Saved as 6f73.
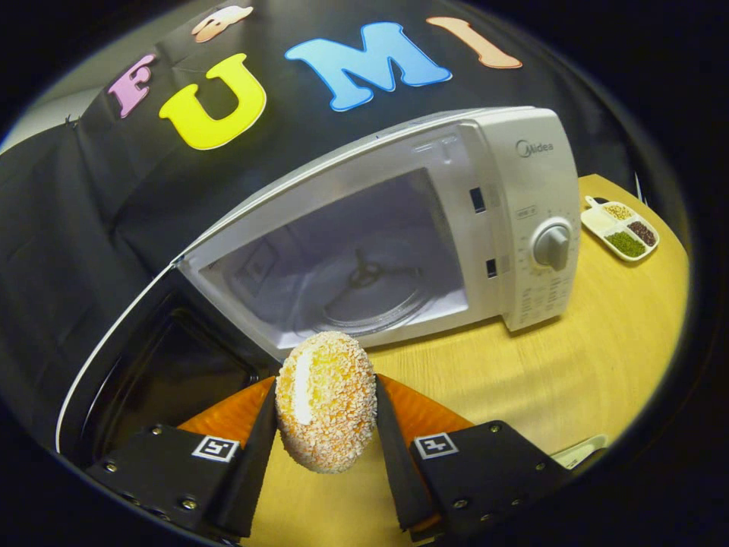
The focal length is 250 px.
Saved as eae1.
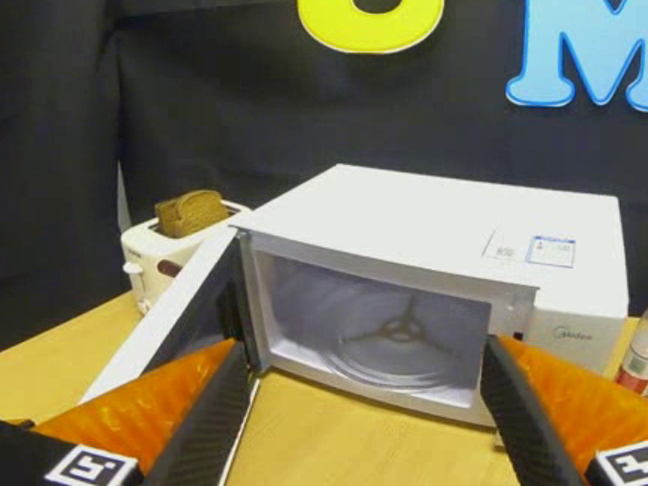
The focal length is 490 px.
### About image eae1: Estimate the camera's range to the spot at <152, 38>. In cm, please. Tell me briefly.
96.5 cm, roughly.

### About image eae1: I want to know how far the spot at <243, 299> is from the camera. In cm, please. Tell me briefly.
Around 52.9 cm.

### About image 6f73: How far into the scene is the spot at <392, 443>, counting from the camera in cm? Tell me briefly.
Around 7.7 cm.

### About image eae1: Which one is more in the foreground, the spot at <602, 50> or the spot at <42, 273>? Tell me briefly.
The spot at <602, 50> is in front.

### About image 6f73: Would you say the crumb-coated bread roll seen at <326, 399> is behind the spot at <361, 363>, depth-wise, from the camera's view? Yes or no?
No

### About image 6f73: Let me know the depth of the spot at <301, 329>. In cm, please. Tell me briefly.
It's 30.3 cm away.

